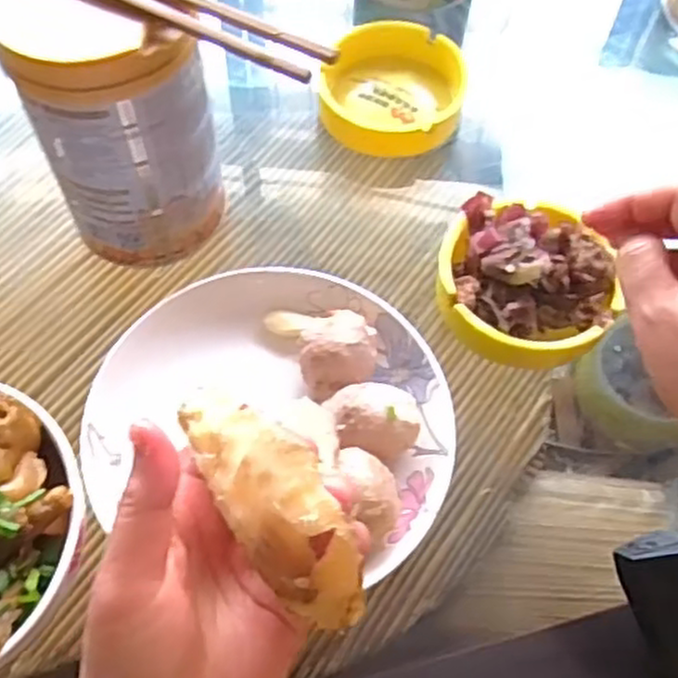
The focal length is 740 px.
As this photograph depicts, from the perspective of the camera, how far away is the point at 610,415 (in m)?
0.543

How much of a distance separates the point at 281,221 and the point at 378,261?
82mm

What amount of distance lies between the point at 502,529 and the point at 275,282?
0.689 feet

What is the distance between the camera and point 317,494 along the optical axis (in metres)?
0.234

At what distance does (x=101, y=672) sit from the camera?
239 mm

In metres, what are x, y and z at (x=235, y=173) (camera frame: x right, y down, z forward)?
(-0.083, -0.131, 0.587)

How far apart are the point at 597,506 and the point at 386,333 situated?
19.5cm

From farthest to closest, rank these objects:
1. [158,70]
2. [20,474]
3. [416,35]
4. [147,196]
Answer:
[416,35] > [147,196] > [158,70] > [20,474]

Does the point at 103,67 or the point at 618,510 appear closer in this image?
the point at 103,67

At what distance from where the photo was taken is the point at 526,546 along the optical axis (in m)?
0.485

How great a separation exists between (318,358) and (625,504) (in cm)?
24.0

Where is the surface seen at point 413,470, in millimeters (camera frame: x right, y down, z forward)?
(38, 67, 383)

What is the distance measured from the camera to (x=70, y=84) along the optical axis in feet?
1.098

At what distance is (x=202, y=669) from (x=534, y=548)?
283 mm

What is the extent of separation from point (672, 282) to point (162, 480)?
0.226 meters

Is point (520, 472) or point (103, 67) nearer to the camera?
point (103, 67)

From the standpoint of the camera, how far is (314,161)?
0.604 meters

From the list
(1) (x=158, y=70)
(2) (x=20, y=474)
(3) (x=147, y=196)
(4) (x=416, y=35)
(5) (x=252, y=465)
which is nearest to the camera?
(5) (x=252, y=465)

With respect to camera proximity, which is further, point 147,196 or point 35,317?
point 35,317

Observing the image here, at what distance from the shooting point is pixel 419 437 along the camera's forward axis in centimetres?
38.9

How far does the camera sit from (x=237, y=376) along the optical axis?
40.4 cm

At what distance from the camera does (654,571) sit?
1.034ft

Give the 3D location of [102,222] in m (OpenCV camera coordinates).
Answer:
(-0.138, -0.068, 0.423)
